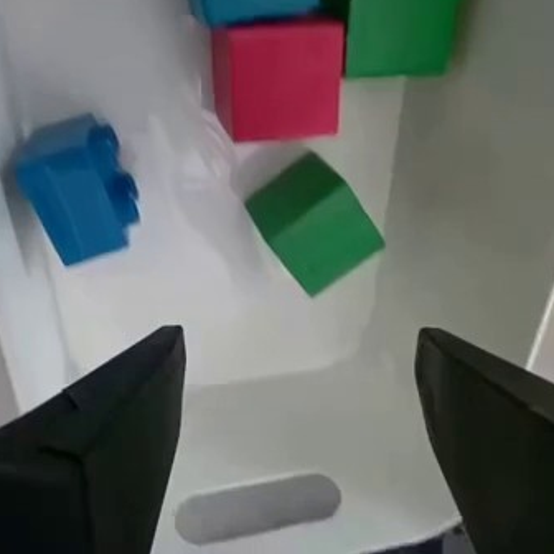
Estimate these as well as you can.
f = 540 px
Prompt: Tell me how to nudge the arm so it's aiming right at the white rectangular plastic tray at 477,225.
Response: right 5.5 centimetres, then up 1.0 centimetres

Prompt: How far must you still advance to be level with the white rectangular plastic tray at 477,225?
Response: about 5.5 centimetres

